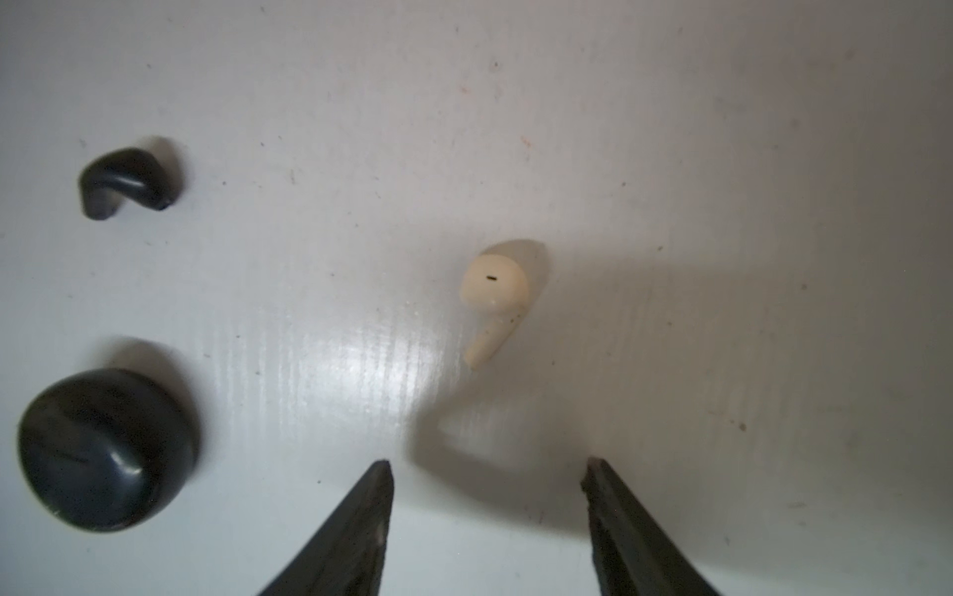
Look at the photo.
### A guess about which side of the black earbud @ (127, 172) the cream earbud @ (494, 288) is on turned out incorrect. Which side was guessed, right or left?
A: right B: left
B

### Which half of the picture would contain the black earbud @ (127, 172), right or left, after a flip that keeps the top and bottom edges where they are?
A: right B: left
A

